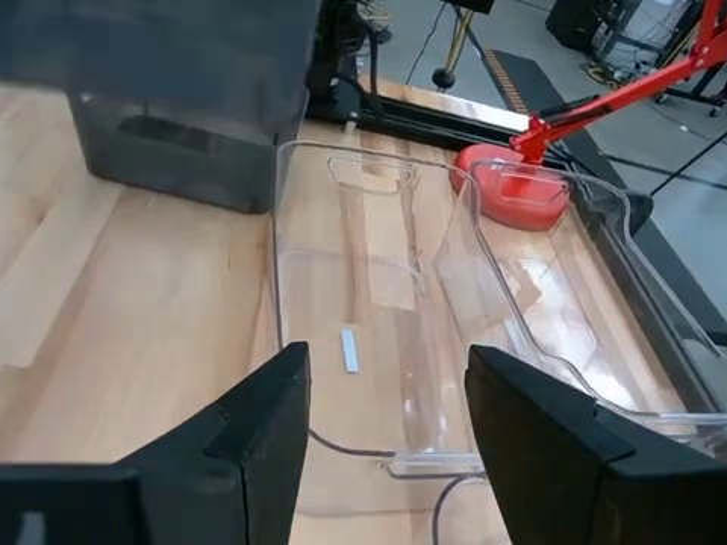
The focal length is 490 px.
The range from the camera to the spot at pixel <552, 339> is 46 centimetres.
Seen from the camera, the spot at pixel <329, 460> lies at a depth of 32 centimetres.
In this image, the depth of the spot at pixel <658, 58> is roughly 421 centimetres.
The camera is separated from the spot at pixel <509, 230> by 58 centimetres.
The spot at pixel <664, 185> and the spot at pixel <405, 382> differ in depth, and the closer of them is the spot at pixel <405, 382>.
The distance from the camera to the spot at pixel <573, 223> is 63 centimetres.
